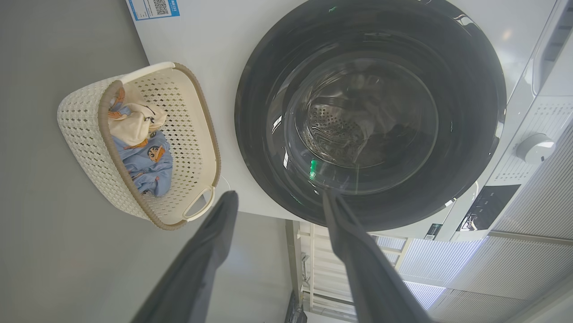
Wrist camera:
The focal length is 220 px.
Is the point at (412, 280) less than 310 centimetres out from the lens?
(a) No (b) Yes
(b) Yes
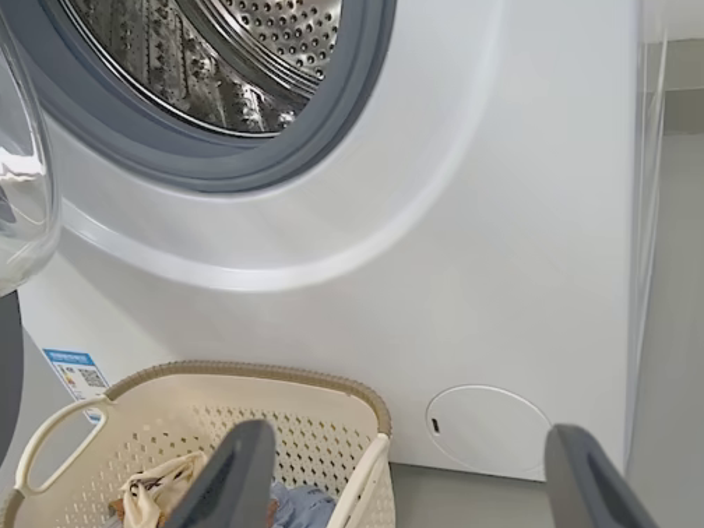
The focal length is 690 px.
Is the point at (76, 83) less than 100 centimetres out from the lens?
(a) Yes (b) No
(a) Yes
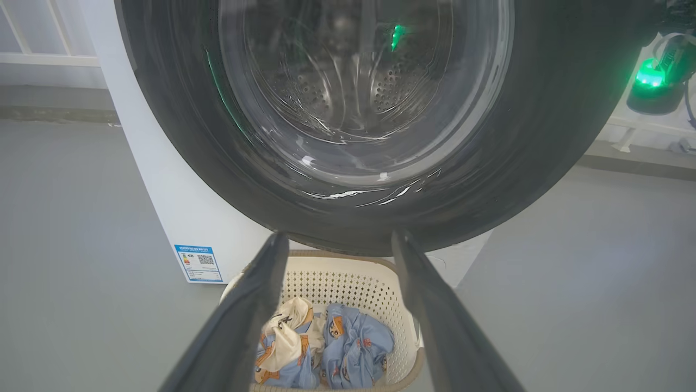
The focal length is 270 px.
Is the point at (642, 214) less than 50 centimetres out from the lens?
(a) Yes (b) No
(b) No
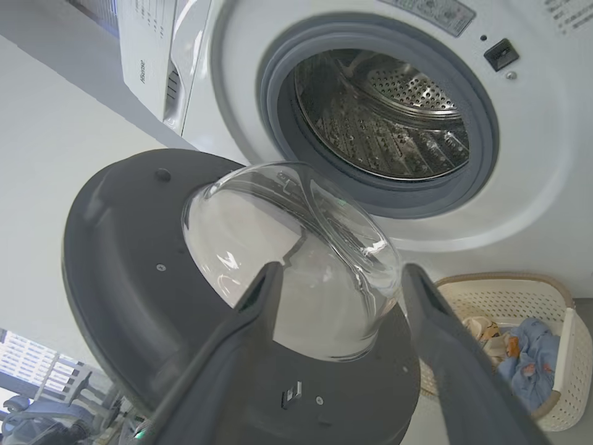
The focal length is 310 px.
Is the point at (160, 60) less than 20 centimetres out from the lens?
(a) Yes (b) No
(b) No
